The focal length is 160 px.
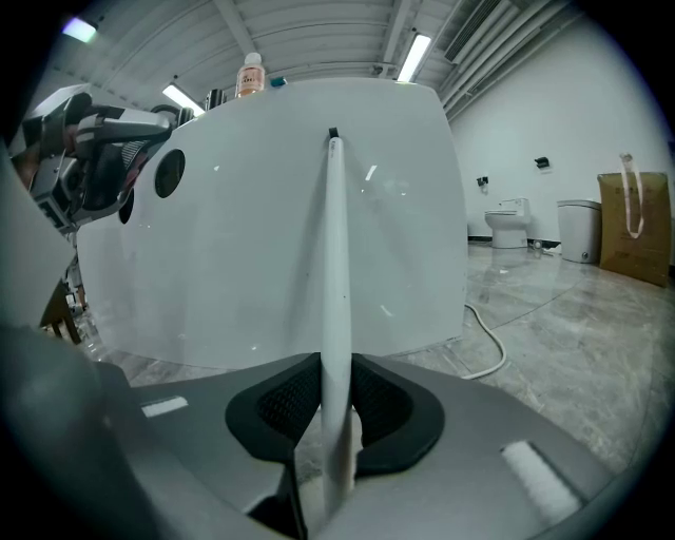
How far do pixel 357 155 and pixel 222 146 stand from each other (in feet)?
0.766

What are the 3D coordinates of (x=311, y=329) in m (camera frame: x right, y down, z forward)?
(-0.043, 0.096, 0.258)

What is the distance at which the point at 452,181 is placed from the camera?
22.5 cm

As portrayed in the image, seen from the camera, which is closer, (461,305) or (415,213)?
(415,213)

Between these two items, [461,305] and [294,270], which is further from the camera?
[461,305]

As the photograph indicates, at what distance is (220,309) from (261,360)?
12.2cm

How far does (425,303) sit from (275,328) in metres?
0.271

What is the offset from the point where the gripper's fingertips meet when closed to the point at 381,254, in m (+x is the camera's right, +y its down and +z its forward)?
(0.077, -0.082, 0.138)

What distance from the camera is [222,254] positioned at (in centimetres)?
23.0

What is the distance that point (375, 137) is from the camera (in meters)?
0.206

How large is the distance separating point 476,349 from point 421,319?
0.141 m

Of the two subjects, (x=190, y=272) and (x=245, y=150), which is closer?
(x=245, y=150)

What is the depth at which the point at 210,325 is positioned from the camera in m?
0.252

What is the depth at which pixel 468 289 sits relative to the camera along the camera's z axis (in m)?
0.514

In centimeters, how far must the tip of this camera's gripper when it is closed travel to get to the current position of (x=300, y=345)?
18.3

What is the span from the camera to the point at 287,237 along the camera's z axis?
0.231 meters

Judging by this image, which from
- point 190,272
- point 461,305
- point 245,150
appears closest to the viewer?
point 245,150

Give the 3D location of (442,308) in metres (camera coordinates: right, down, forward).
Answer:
(0.205, 0.069, 0.272)

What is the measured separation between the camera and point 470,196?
86.22 inches

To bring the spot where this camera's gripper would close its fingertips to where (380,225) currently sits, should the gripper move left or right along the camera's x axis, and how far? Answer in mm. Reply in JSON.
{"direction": "right", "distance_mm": 74}

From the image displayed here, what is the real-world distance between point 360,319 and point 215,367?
0.334 meters

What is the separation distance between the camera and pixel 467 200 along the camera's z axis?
2.293 meters

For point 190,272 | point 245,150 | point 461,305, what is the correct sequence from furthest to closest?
1. point 461,305
2. point 190,272
3. point 245,150

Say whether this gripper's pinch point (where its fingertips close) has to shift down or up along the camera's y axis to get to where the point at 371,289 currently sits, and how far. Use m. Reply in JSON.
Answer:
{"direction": "up", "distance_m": 0.026}

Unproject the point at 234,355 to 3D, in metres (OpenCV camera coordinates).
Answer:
(-0.205, 0.167, 0.264)

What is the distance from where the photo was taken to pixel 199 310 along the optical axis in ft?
0.806

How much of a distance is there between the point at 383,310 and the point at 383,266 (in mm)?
77
